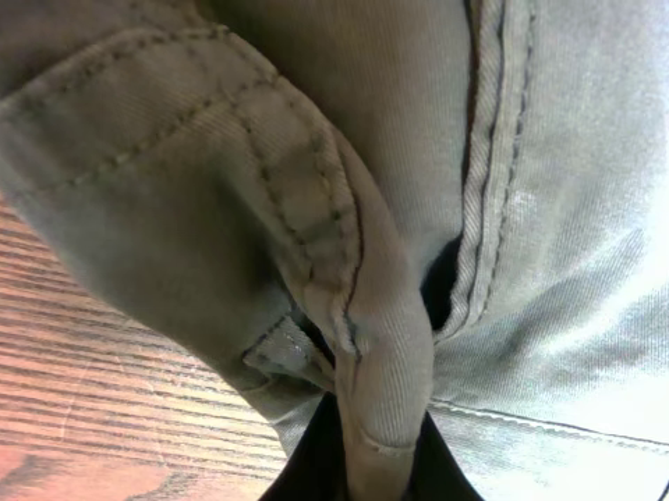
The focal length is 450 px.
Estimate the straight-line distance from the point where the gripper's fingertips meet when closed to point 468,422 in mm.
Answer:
28

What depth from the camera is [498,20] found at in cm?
6.7

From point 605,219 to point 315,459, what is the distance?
67mm

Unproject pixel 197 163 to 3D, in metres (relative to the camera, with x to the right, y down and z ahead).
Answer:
(-0.020, -0.013, 0.070)

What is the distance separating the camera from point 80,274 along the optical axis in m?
0.079

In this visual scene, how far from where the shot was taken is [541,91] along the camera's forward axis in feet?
0.234

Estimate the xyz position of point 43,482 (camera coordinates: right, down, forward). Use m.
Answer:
(-0.064, 0.052, 0.106)

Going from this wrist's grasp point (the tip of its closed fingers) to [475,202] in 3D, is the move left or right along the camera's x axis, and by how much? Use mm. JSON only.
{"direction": "right", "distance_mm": 17}

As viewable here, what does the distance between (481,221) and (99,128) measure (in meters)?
0.063

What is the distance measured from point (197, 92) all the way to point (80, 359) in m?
0.060

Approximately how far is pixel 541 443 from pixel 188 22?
119mm

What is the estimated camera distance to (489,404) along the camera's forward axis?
10.3cm

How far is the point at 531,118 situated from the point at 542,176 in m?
0.011

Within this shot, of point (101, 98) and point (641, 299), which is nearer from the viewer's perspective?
point (101, 98)

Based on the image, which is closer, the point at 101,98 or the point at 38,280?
the point at 101,98

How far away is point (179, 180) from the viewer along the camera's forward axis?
72 millimetres

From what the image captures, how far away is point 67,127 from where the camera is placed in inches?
2.66

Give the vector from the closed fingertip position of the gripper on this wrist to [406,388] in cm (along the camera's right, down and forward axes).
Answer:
(0.3, -1.2, -2.2)

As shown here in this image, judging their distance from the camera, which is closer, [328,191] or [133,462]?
[328,191]

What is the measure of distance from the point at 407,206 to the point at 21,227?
0.066 m

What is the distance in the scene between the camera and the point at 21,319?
0.293ft

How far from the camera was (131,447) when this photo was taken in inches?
4.00

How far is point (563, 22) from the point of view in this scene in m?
0.067

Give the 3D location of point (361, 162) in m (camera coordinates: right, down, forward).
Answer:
(0.005, -0.014, 0.073)
